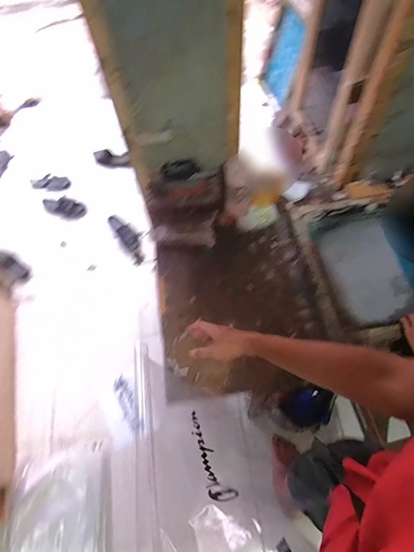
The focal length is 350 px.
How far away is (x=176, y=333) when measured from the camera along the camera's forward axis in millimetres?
975

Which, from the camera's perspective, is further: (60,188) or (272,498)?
(60,188)

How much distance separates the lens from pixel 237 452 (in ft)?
4.55

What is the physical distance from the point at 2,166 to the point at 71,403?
142.0cm

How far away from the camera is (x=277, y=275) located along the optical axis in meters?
1.00

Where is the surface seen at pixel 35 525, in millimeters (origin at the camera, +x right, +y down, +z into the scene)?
(-626, 911, 1272)

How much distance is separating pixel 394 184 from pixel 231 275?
613 millimetres

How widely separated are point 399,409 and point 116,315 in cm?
151.0

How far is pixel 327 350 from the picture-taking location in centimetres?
51.3

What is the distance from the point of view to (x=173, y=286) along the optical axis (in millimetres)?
1014

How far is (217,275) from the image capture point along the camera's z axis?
3.329ft

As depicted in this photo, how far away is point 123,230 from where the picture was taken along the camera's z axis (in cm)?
180.7

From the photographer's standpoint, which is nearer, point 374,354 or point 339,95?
point 374,354

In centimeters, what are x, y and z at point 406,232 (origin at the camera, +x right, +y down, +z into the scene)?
(60.2, -13.0, 104.0)

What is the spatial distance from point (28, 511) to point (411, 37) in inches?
75.24

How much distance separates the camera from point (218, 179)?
1.10 m

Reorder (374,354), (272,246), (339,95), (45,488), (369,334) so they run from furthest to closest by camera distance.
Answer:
(45,488) > (339,95) > (272,246) > (369,334) > (374,354)

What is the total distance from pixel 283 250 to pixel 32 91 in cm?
212.7

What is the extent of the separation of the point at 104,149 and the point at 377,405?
77.82 inches

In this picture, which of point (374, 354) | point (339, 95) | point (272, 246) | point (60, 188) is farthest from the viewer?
point (60, 188)

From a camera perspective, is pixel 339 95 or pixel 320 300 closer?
pixel 320 300

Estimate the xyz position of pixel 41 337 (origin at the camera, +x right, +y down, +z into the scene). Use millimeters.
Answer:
(-782, 289, 1653)

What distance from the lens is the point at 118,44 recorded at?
81.8cm
